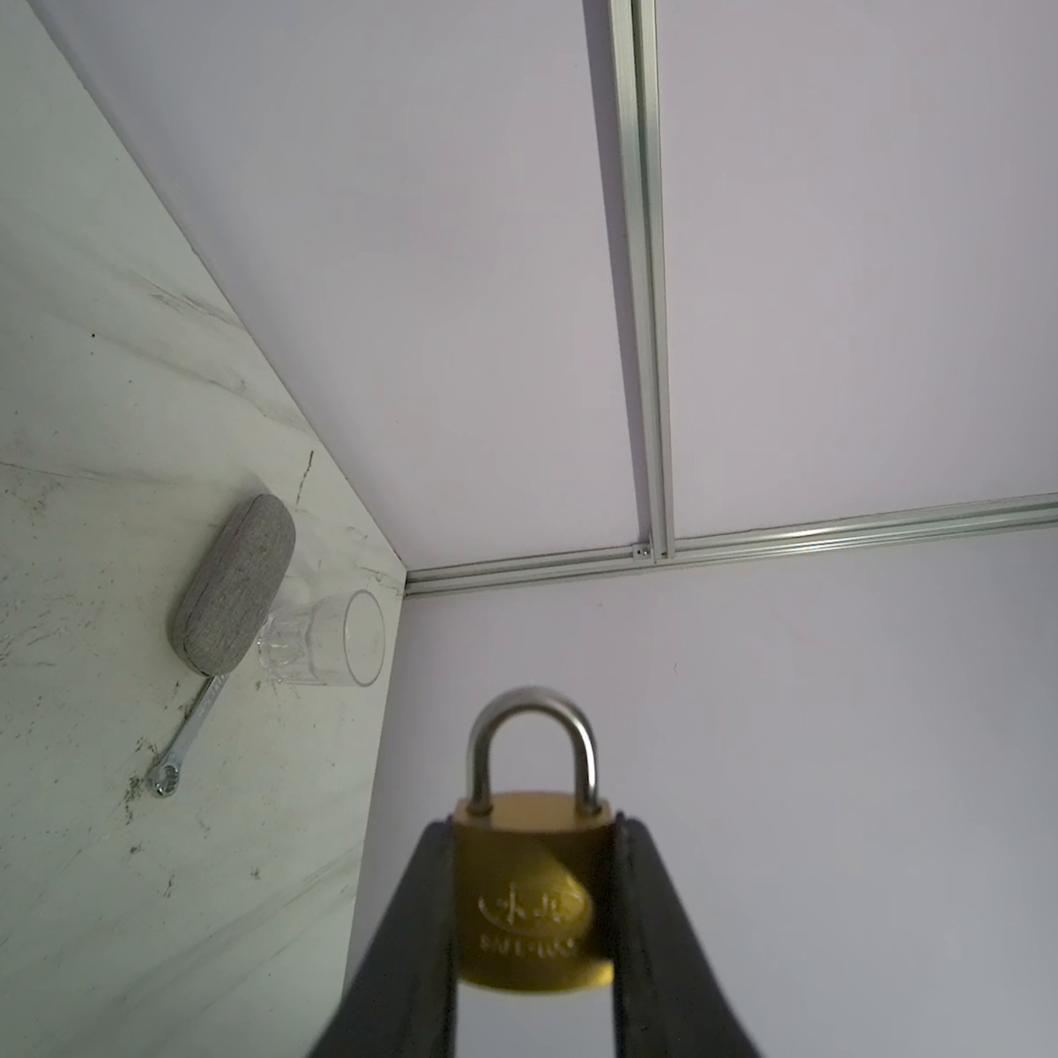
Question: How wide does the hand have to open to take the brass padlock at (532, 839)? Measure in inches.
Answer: Around 0.9 in

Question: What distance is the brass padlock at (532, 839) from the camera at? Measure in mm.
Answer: Around 81 mm

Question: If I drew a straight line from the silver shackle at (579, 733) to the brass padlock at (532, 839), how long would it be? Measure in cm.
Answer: Around 1.7 cm

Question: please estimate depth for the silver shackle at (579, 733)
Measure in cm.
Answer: Around 9.3 cm

